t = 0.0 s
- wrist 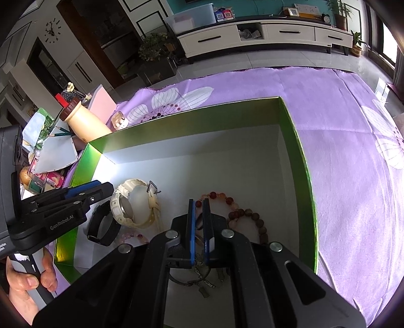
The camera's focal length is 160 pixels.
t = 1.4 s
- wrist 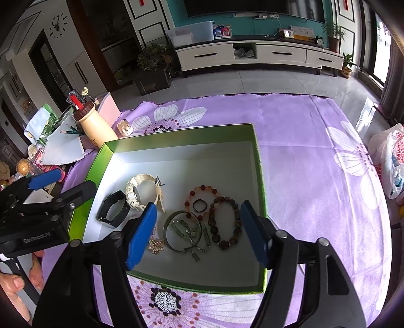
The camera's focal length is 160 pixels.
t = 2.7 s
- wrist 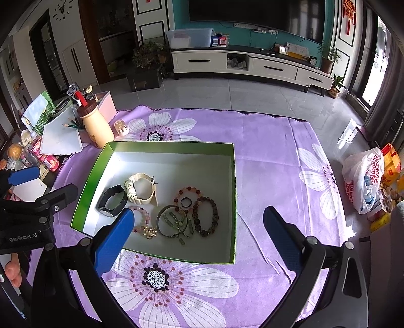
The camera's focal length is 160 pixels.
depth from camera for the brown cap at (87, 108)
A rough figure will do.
0.30 m
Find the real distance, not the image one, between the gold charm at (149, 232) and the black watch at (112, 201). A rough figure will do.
0.11 m
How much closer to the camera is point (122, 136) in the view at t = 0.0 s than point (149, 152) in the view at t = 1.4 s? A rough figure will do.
0.09 m
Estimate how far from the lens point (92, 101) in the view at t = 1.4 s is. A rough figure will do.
0.37 m
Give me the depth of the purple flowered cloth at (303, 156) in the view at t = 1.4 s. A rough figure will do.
0.23 m
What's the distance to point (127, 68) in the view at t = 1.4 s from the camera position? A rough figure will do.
2.50 m
